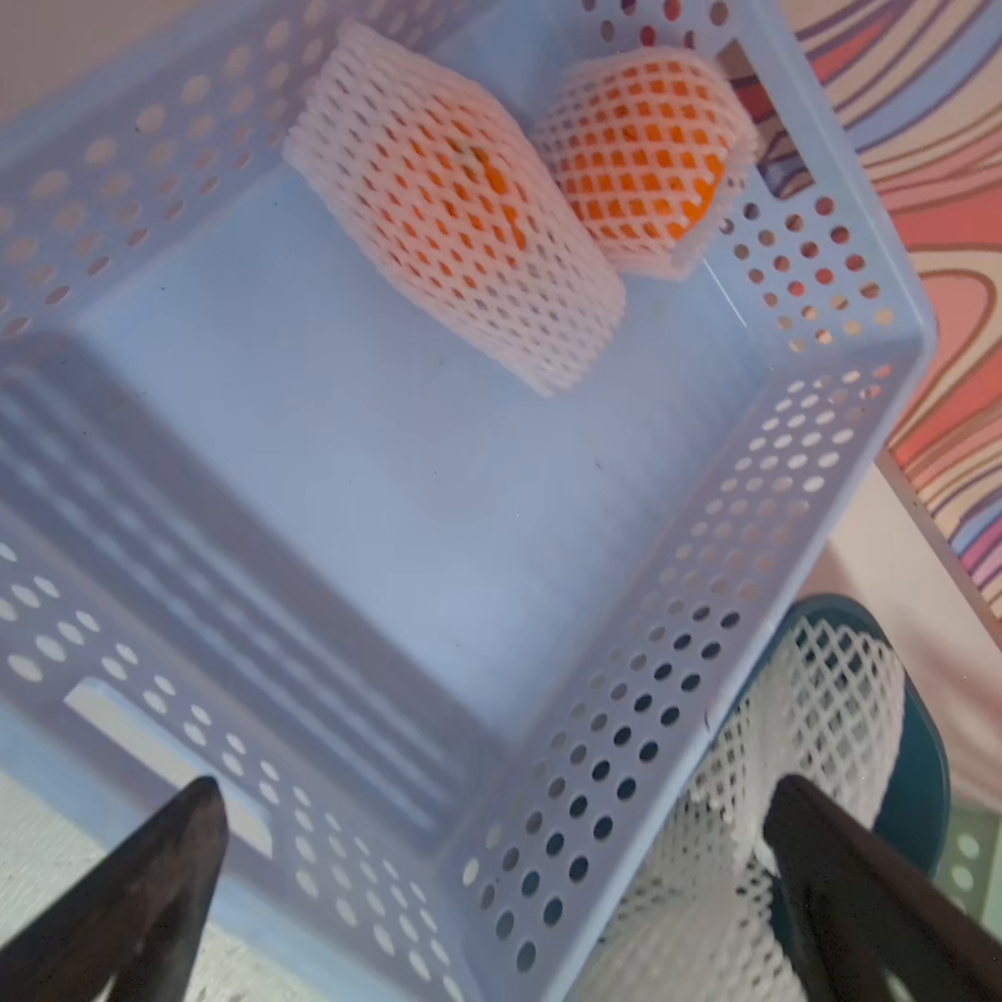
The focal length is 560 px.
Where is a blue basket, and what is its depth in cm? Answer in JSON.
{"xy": [385, 478], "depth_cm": 23.4}
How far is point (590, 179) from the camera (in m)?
0.234
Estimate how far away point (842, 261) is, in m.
0.268
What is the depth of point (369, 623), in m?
0.229
